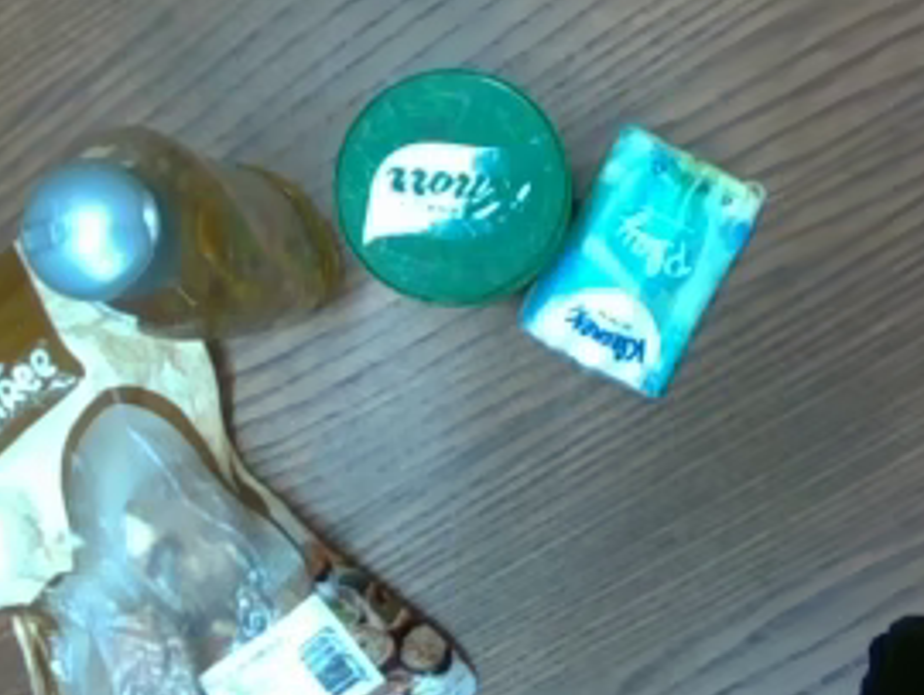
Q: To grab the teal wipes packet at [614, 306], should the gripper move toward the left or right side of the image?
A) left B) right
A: B
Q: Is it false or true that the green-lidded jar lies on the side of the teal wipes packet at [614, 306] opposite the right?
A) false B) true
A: B
